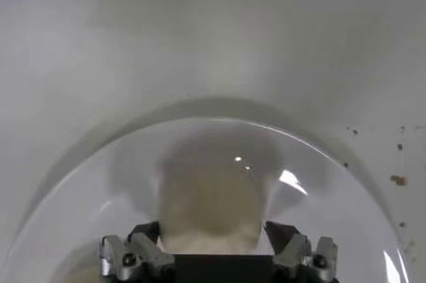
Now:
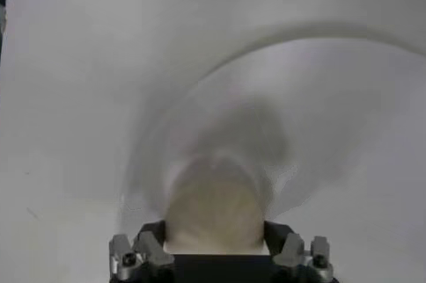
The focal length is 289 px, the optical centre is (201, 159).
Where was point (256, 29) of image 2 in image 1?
[132, 109]
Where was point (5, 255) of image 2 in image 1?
out of view
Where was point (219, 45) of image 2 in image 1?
[96, 126]
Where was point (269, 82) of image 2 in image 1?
[143, 162]
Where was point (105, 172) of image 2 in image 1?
out of view
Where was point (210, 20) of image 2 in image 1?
[86, 103]
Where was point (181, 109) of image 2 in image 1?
[52, 199]
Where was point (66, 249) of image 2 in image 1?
out of view
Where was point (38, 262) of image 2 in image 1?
out of view
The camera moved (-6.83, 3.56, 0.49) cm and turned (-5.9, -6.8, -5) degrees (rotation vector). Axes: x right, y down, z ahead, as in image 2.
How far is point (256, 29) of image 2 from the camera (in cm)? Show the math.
Same point in image 1: (132, 109)
Lens distortion: small
With the camera's turn undone = (132, 109) rotated by (5.9, 6.8, 5) degrees = (172, 75)
Parallax in x = 172 - 256 = -84 px
Pixels from centre = 172 - 201 = -29 px
Depth = (focal length * move right - pixels from centre * move ahead) / parallax = (289 * (-6.83) - (-29) * 0.49) / (-84) = (-1973.87 - (-14.21)) / (-84) = -1959.66 / (-84) = 23.3 cm
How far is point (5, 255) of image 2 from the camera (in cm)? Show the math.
Same point in image 1: out of view, so can't triangulate
Estimated depth ~ 25.4 cm
